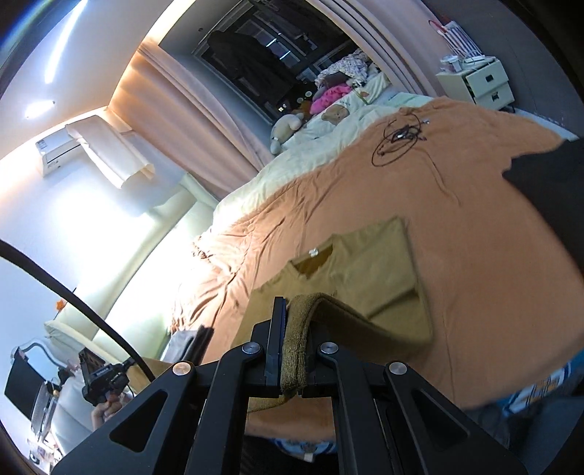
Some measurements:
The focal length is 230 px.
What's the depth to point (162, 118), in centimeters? ~155.4 centimeters
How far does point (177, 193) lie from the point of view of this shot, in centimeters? ~185.4 centimeters
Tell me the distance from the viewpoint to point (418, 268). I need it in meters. ~0.333 meters
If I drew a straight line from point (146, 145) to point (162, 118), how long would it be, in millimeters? ~339 millimeters
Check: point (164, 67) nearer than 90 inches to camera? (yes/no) Yes
